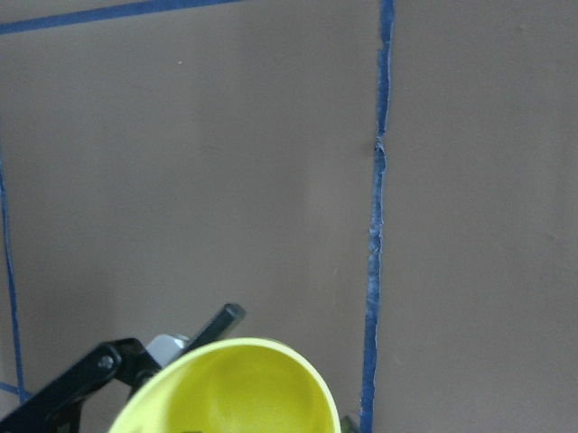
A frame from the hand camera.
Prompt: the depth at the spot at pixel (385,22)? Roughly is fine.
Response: About 11 inches

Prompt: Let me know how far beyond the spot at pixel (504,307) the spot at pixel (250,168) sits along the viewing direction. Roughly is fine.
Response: About 2 inches

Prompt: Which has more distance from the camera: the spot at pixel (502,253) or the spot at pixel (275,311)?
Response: The spot at pixel (275,311)

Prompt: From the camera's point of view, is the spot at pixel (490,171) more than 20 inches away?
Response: No

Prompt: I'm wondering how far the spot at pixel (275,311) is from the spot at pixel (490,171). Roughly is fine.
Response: About 8 inches

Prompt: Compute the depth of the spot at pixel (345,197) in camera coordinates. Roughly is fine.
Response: About 12 inches

